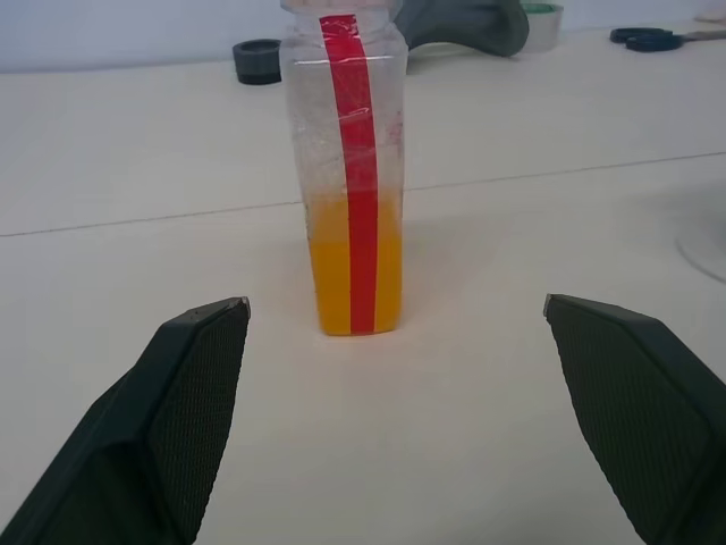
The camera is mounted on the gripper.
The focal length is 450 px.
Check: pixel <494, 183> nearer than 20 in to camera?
yes
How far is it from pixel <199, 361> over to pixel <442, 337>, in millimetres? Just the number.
159
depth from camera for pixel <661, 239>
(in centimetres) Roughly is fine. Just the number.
27
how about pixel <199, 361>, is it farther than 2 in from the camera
yes
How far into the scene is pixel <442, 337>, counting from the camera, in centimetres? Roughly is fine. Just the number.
22
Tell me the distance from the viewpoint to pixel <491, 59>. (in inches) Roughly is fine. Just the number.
22
